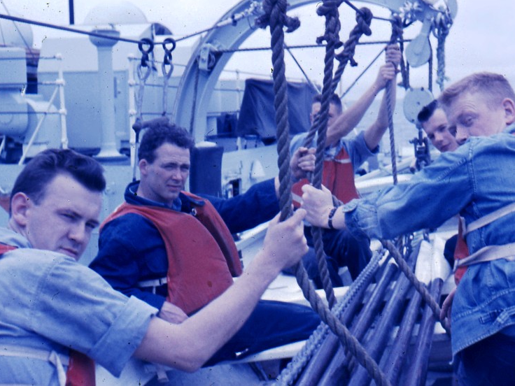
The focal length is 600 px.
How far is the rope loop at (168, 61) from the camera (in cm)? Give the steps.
Opposite edges: (168, 37), (168, 79)
Real size ≈ 36.8 cm
Size in the image = 79 − 37 = 42 px
Depth = focal length × real size / size in the image = 600 × 36.8 / 42 = 525.7 cm
